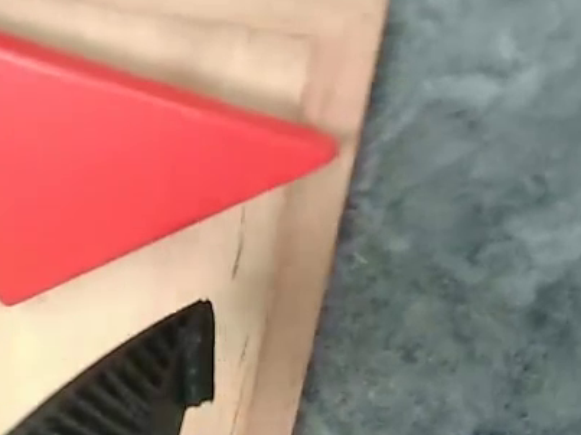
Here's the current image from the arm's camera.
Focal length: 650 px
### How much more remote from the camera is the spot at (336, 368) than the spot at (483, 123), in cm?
2.1 cm.

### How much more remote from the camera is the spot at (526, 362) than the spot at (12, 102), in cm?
4.2 cm.

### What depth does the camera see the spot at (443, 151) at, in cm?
13.4 cm.

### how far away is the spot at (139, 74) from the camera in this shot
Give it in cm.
12.5 cm.

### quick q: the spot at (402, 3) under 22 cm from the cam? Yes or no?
Yes.

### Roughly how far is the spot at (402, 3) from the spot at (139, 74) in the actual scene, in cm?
5.1 cm.

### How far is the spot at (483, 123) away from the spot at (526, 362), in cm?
6.0 cm.

